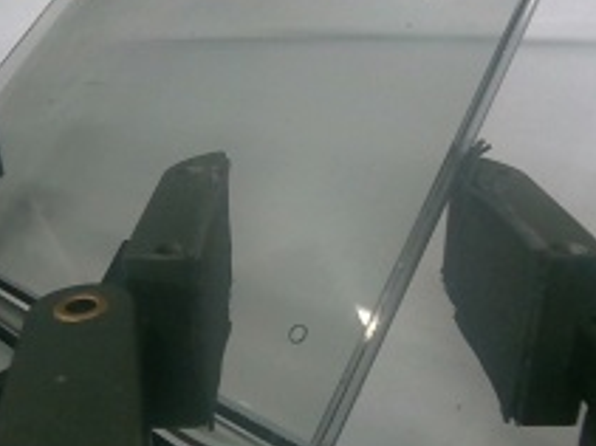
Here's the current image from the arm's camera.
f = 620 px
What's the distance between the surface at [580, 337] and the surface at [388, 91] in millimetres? About 99mm
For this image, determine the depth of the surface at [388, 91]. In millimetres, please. About 158mm
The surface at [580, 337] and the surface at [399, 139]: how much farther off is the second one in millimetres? About 74mm
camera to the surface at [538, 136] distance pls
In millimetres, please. About 143mm
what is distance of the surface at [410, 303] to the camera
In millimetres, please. About 130mm
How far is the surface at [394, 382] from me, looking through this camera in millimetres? About 125mm
